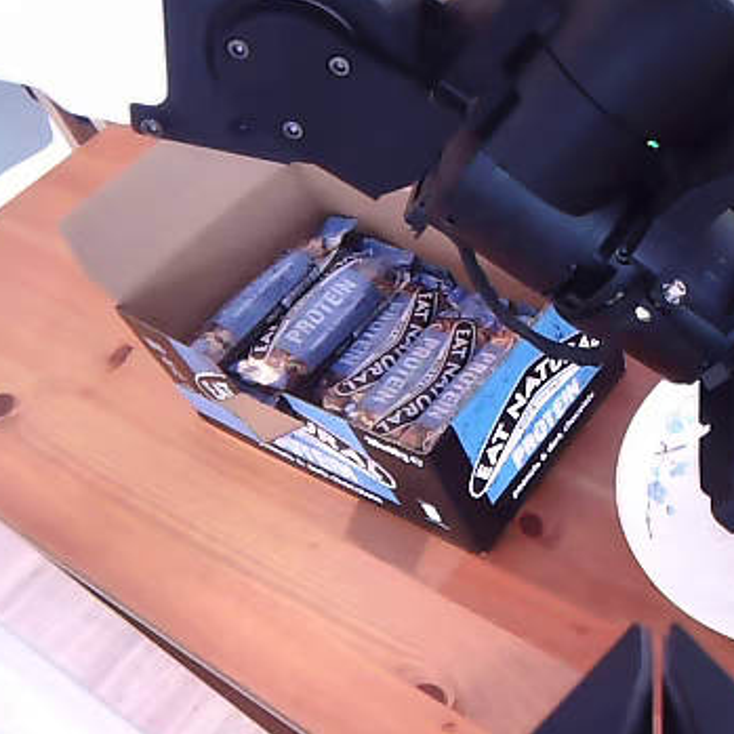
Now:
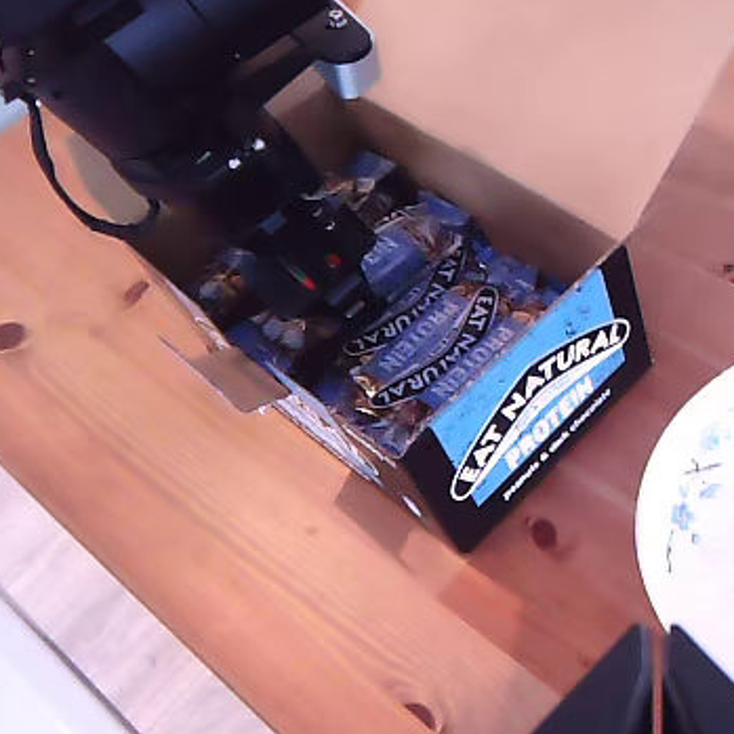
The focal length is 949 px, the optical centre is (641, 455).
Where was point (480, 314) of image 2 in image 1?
[461, 344]
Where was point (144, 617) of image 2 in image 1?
[158, 639]
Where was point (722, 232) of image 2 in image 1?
hidden
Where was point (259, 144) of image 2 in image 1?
moved
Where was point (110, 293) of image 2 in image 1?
[96, 358]
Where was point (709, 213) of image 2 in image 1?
hidden
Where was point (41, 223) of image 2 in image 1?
[21, 304]
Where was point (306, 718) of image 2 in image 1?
[324, 709]
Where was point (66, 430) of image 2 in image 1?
[65, 483]
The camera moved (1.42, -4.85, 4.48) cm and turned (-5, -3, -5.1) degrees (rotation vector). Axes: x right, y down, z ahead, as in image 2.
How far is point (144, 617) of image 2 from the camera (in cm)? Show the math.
Match in image 1: (158, 639)
Lens distortion: small
With the camera's turn undone = (158, 639) rotated by (5, 3, 5.1) degrees = (214, 511)
Disparity in y = 511 - 617 = -106 px
Pixels from centre = 511 - 455 = 56 px
Depth = (focal length * move down - pixels from centre * move ahead) / disparity = (949 * (-4.85) - 56 * 4.48) / (-106) = (-4602.65 - 250.88) / (-106) = -4853.53 / (-106) = 45.8 cm
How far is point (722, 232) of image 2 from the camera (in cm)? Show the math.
Match in image 1: hidden, so can't triangulate
Depth: about 54.5 cm
